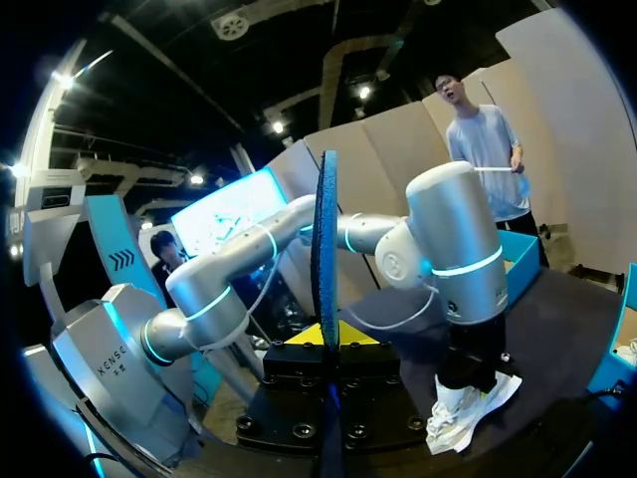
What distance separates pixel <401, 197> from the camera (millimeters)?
2088 mm
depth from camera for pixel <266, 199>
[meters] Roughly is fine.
1.86 m
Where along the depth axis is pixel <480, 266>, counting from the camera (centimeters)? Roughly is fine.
18 cm
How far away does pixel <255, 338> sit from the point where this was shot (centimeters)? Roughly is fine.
229 cm
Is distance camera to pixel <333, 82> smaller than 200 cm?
no
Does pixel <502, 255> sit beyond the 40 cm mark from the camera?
no
